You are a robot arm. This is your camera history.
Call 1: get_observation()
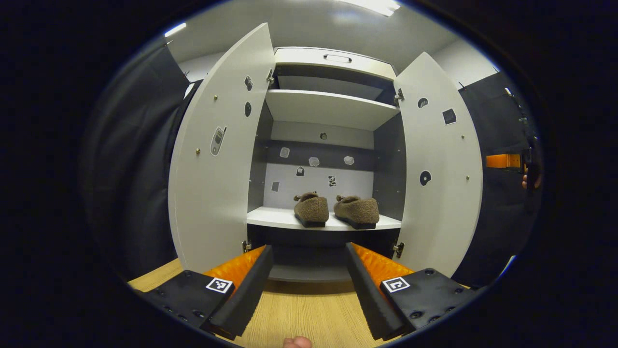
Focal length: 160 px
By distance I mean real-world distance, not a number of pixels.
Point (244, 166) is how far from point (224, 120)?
16 centimetres.
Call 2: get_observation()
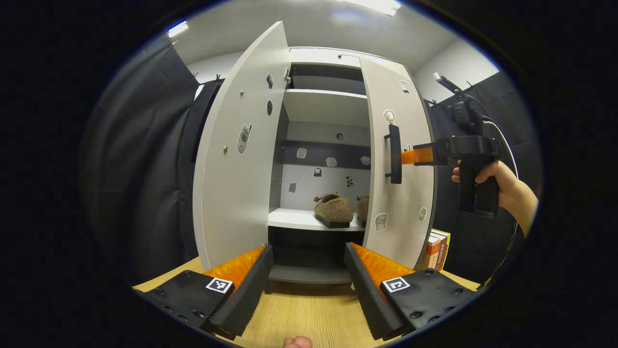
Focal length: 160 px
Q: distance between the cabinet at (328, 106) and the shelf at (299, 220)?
46 centimetres.
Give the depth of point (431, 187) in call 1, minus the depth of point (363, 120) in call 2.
-29 centimetres.
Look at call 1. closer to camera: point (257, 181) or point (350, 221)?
Point (350, 221).
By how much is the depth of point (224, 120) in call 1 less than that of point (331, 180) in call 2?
43 centimetres.
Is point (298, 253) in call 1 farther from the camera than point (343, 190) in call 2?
No.
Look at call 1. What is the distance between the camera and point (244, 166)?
36 centimetres.
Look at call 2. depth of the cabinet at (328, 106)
52 centimetres.
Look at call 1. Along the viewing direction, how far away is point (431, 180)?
30 centimetres.
